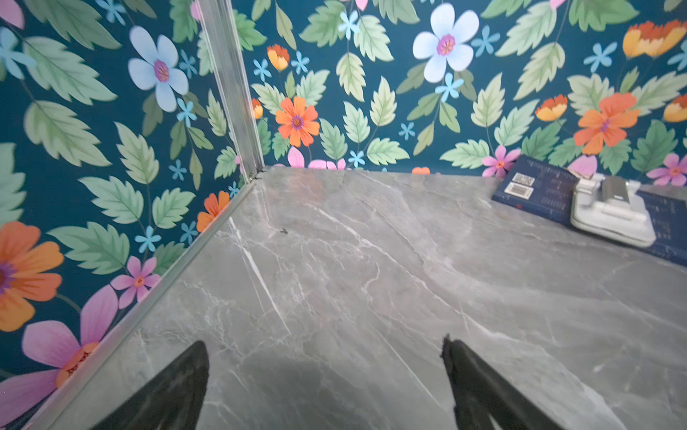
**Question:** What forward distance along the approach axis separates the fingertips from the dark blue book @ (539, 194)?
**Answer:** 25.1cm

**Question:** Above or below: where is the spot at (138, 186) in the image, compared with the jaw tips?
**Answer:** above

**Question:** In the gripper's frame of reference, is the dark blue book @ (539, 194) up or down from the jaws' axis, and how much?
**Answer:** down by 3.5cm

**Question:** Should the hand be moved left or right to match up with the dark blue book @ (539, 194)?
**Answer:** right

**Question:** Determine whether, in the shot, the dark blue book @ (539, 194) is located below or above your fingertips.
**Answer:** above

